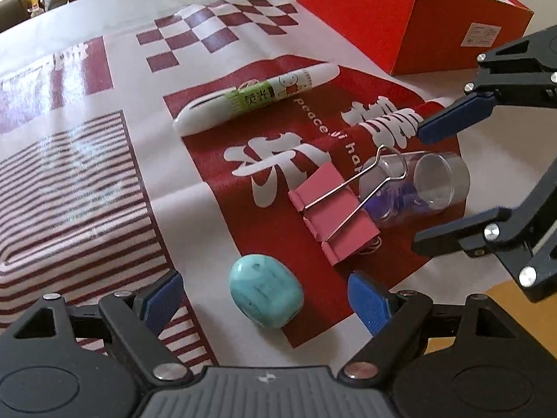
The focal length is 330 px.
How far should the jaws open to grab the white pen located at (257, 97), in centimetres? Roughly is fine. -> ~2 cm
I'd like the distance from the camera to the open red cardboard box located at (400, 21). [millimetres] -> ~251 mm
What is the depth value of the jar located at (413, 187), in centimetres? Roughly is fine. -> ~17 cm
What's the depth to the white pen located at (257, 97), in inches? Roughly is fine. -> ~9 in
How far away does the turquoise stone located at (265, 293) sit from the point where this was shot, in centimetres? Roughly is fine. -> ~14 cm
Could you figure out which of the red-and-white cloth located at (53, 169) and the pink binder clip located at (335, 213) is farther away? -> the red-and-white cloth
